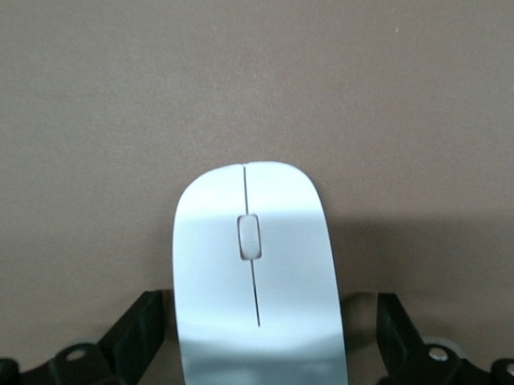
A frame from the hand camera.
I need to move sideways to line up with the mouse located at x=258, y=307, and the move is 2 millimeters left.
